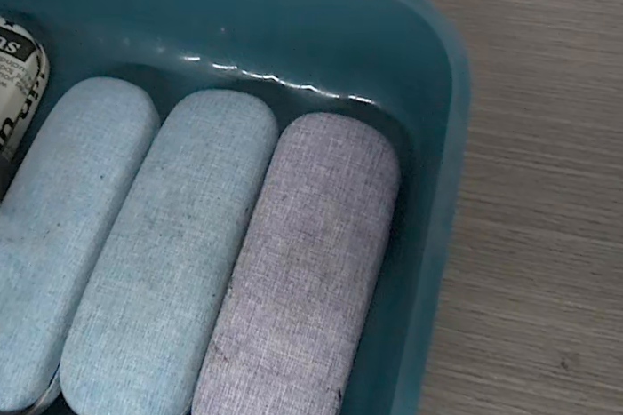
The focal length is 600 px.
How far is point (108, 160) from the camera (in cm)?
28.6
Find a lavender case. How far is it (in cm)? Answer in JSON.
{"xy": [297, 292], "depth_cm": 24.8}
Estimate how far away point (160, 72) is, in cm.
34.2
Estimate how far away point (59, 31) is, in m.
0.35
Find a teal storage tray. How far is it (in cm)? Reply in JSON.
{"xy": [433, 235], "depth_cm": 22.4}
